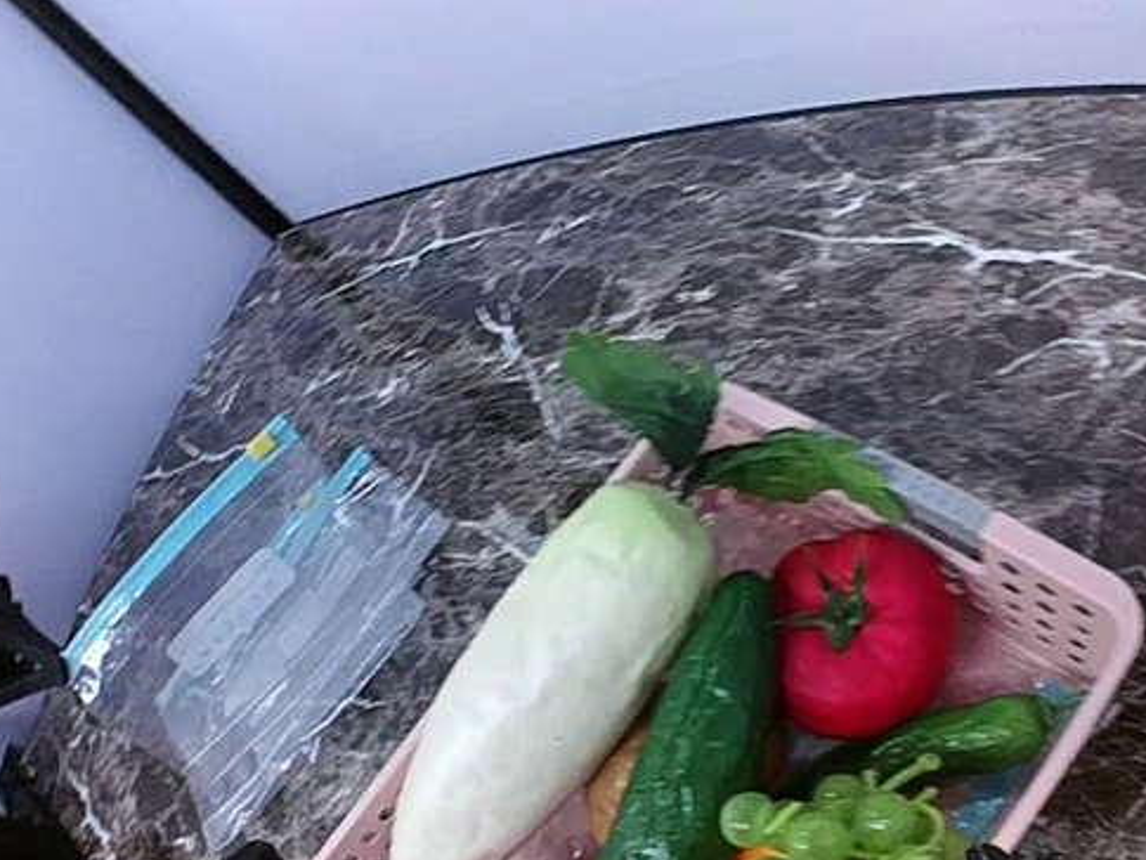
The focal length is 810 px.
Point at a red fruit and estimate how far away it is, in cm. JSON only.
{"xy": [865, 608], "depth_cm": 27.4}
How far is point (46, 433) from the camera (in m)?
0.738
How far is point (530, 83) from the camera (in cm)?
62.4
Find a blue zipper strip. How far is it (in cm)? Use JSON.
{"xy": [242, 476], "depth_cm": 42.4}
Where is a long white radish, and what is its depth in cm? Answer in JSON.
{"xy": [561, 667], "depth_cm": 27.4}
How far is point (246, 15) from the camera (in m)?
0.629
